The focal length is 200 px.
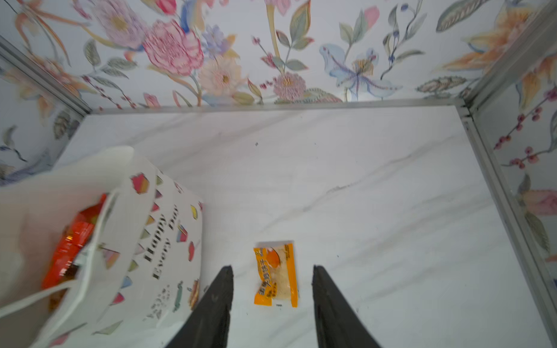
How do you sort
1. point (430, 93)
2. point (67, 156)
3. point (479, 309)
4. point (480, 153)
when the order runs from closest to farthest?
point (479, 309) < point (480, 153) < point (430, 93) < point (67, 156)

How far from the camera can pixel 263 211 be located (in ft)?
1.468

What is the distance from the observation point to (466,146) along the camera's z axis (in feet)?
1.489

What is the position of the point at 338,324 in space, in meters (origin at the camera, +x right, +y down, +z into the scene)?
(0.018, 0.043, 0.066)

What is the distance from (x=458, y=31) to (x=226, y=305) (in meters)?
0.598

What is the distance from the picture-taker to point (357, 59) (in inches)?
19.05

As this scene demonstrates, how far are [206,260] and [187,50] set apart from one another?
1.545 feet

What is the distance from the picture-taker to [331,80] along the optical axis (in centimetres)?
53.4

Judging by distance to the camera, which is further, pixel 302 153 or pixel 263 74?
pixel 263 74

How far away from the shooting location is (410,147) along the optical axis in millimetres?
470

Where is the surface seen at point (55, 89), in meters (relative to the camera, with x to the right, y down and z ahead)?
(-0.702, -0.249, 0.590)

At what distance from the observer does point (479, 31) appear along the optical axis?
40.2 cm

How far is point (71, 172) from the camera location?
24.4cm

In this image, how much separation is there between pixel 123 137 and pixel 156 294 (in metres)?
0.527

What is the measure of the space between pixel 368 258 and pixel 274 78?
0.454 meters

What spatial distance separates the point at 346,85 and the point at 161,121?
1.823 ft

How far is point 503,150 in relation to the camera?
0.469m

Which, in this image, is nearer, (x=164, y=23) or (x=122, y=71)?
(x=164, y=23)

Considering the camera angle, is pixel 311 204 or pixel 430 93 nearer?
pixel 311 204

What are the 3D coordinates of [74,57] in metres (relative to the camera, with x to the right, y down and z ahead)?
(-0.565, -0.301, 0.517)

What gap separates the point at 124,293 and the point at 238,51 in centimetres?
48.9

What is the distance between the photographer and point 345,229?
0.411 meters

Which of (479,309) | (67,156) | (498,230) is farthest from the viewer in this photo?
(67,156)
